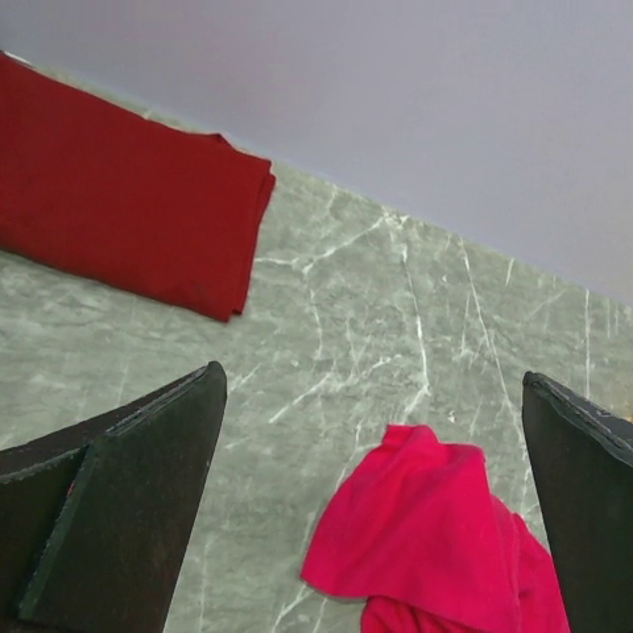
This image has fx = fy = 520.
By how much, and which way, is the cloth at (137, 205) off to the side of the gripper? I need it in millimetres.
Seen from the wrist camera, the cloth at (137, 205) is offset from the fingertips by 234 mm left.
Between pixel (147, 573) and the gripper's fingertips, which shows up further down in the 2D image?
Pixel (147, 573) is further down in the 2D image.
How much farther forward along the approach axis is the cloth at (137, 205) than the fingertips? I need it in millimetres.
The gripper's remaining advance to be level with the cloth at (137, 205) is 300 mm.
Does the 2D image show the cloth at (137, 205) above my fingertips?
Yes.
